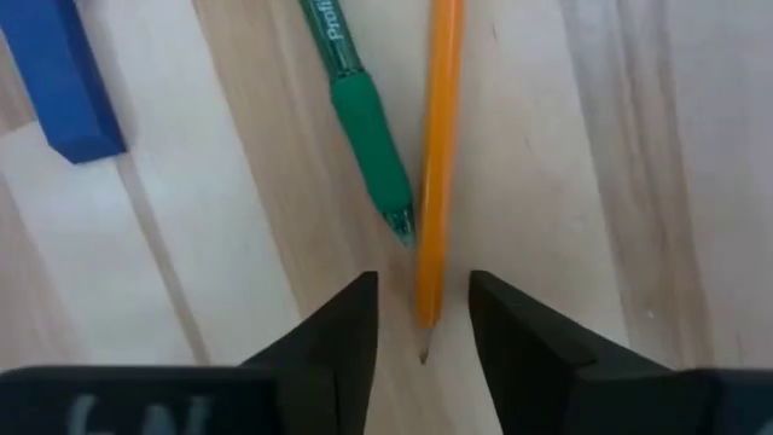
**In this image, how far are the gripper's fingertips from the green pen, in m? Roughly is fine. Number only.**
0.05

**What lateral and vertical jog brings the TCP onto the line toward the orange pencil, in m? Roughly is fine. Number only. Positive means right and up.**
(0.00, 0.04)

